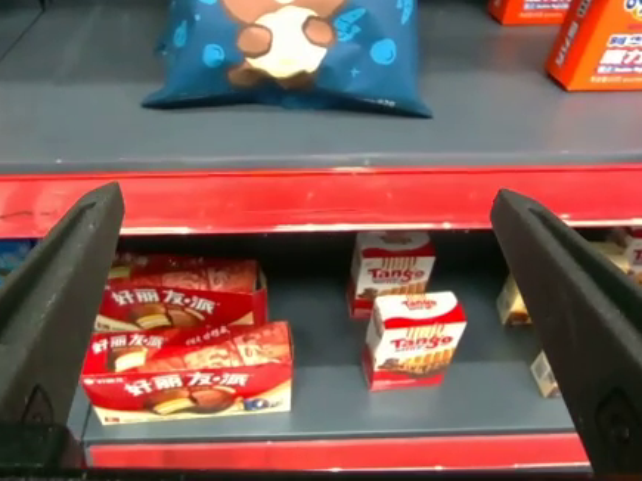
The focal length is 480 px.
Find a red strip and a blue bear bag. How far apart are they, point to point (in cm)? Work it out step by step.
Red strip: pixel (512, 450), depth: about 60.0 cm
Blue bear bag: pixel (290, 36), depth: about 32.8 cm
Offset across the image: about 50.8 cm
Depth offset = 60.0 - 32.8 = 27.2 cm
Distance = sqrt(offset across the image^2 + depth offset^2) = sqrt(50.8^2 + 27.2^2) = 57.6 cm
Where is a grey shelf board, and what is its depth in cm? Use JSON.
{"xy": [50, 118], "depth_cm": 35.0}
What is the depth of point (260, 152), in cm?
31.1
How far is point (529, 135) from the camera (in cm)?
32.7
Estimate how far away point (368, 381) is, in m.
0.629
